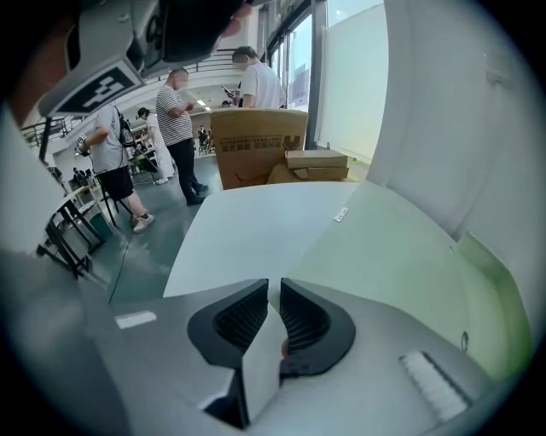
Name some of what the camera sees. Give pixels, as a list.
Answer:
- small white label (341,213)

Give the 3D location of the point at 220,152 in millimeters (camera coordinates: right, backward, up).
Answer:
(-259, -551, 298)

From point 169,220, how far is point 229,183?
4.082 ft

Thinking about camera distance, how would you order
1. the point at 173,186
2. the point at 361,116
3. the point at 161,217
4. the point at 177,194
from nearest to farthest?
the point at 361,116 < the point at 161,217 < the point at 177,194 < the point at 173,186

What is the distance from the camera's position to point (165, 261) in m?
0.895

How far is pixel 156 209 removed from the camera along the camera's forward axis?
149.5 cm

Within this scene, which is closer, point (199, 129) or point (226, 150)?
point (226, 150)

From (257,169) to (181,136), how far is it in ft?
3.617

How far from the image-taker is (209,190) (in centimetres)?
189.0

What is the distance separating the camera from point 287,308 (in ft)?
0.300

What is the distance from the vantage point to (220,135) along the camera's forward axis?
495mm

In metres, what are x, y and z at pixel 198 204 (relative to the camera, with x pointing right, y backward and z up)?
(-1.026, -1.574, 0.143)

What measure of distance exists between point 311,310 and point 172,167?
3.537 metres

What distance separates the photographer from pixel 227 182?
673 mm

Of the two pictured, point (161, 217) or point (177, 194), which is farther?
point (177, 194)

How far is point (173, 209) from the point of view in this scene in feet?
4.855

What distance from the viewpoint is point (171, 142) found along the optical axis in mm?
1018

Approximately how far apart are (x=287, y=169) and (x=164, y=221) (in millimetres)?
1623
